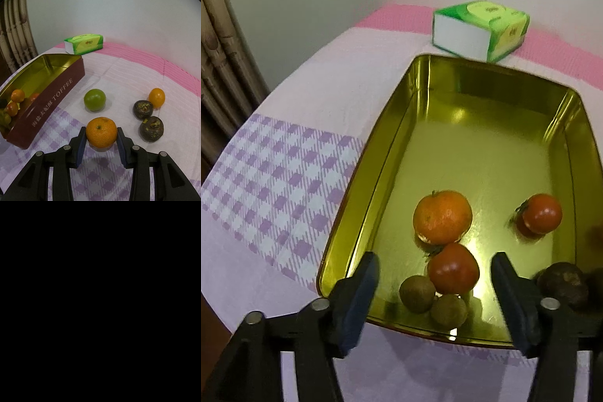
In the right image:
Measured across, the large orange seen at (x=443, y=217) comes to 4.0cm.
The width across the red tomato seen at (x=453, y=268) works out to 3.1cm.
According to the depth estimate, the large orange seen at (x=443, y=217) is 15.0cm from the camera.
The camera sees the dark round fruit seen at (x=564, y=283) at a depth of 13.9cm.
